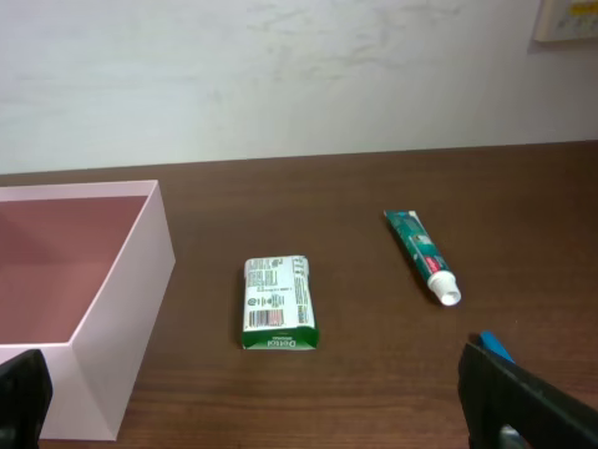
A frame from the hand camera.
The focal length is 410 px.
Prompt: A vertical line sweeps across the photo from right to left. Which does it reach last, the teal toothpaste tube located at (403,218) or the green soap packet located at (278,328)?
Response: The green soap packet.

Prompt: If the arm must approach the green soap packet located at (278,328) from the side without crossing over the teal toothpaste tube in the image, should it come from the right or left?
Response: Left.

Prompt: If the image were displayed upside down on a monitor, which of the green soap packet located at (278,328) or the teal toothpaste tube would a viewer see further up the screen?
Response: The green soap packet.

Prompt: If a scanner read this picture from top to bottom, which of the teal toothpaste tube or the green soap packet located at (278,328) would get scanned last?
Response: The green soap packet.

